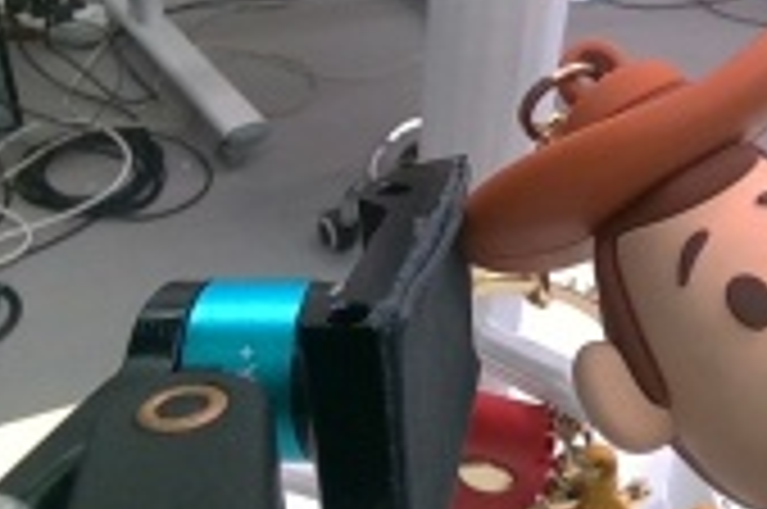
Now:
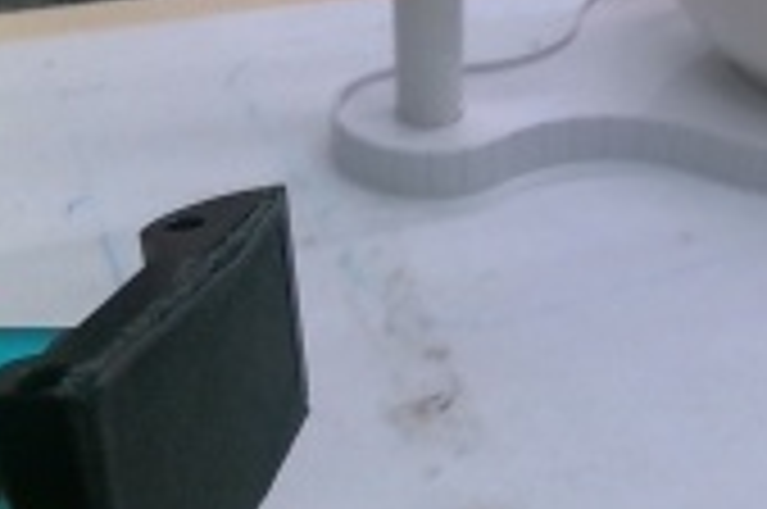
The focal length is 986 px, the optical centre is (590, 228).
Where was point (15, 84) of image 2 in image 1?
out of view
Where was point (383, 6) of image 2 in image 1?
hidden
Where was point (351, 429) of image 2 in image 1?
out of view
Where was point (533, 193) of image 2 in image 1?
out of view
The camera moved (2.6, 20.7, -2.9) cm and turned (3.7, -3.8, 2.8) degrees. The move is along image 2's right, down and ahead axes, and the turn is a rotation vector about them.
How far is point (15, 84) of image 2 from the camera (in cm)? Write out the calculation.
In image 1: out of view, so can't triangulate
Depth: about 32.0 cm
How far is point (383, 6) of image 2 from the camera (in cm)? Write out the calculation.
In image 1: hidden, so can't triangulate
Depth: about 40.0 cm
